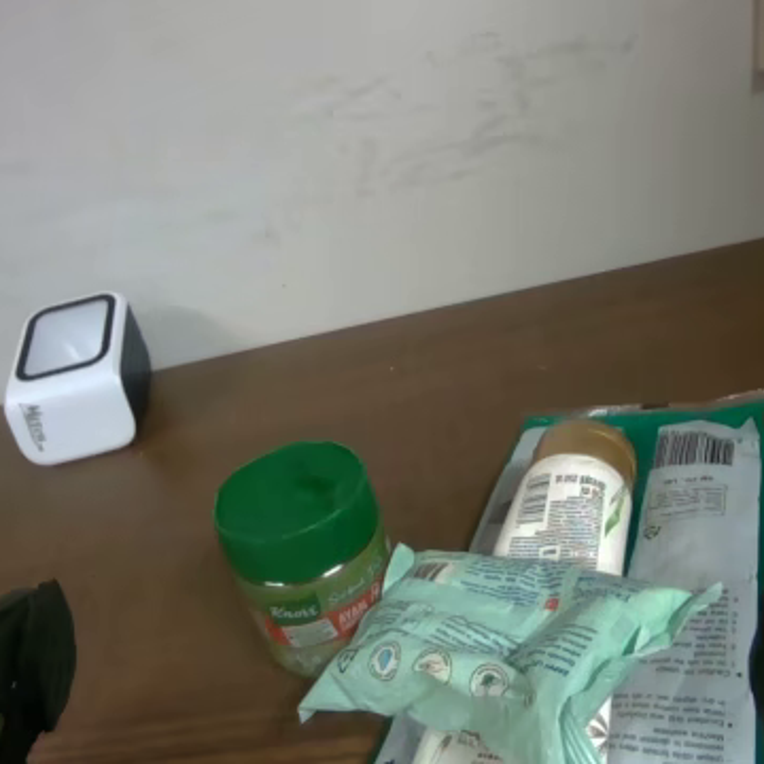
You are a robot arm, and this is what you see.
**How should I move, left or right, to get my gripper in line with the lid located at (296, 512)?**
left

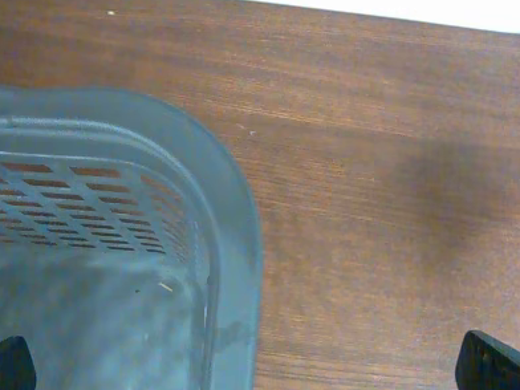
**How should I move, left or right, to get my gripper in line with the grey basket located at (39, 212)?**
left

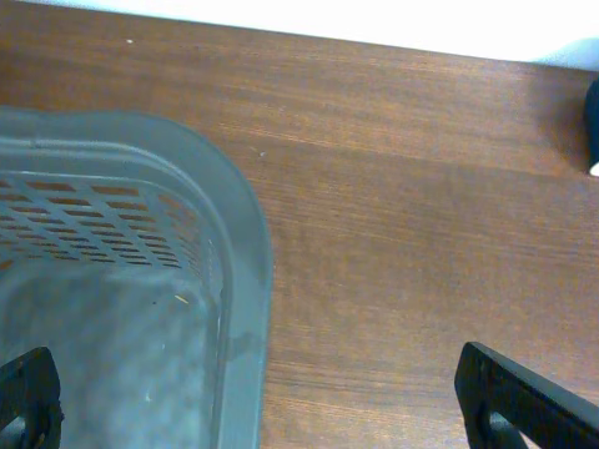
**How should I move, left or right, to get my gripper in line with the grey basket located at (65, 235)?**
left

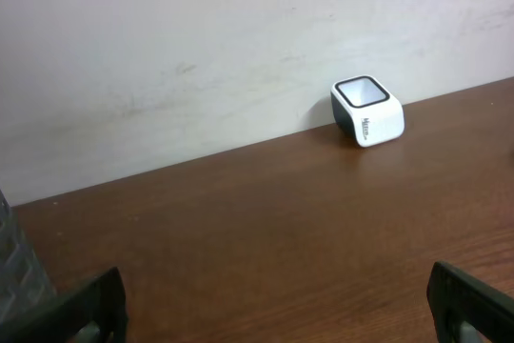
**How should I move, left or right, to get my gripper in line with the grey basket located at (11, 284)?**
left

